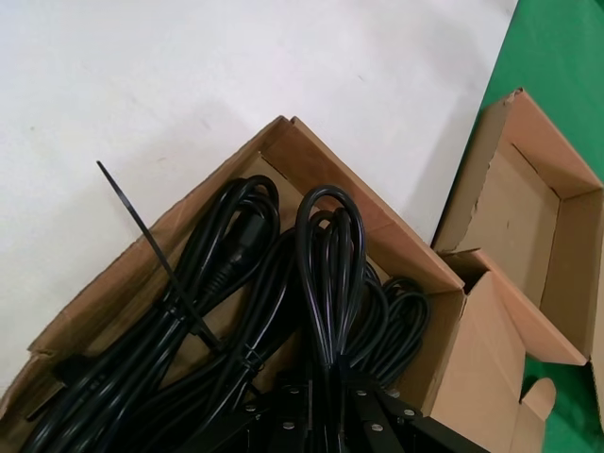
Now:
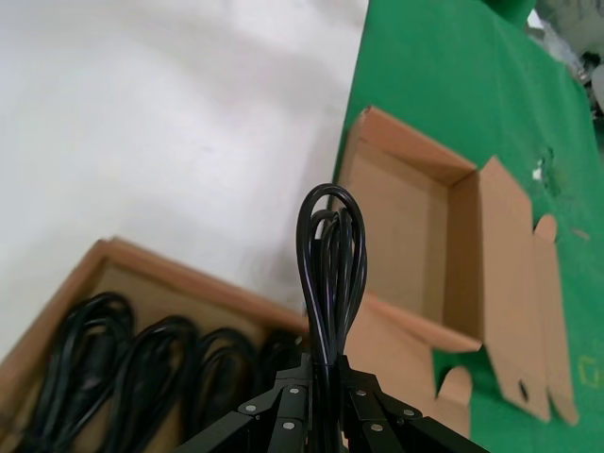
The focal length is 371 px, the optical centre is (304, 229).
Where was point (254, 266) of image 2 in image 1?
hidden
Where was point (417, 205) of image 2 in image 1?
[531, 207]
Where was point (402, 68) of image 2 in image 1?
[539, 70]
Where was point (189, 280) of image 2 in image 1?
[351, 190]
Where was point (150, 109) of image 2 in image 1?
[320, 21]
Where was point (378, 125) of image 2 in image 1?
[521, 112]
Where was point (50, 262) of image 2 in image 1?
[209, 132]
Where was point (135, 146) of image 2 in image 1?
[301, 51]
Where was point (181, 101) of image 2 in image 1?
[347, 25]
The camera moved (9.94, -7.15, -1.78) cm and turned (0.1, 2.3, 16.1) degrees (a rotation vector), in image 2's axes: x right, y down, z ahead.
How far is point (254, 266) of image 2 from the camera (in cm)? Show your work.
Match in image 1: hidden, so can't triangulate
Depth ~ 35.5 cm
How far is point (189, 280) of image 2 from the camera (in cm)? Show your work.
Match in image 1: (351, 190)
Lens distortion: small
Corrected for the turn = (351, 190) rotated by (-0.1, -2.3, -16.1) degrees = (324, 181)
Shift in x = 324 - 189 = 135 px
Pixels from centre = 324 - 304 = 20 px
Depth = (focal length * move right - pixels from centre * move ahead) / shift = (371 * 9.94 - 20 * (-1.78)) / 135 = (3687.74 - (-35.6)) / 135 = 3723.34 / 135 = 27.6 cm
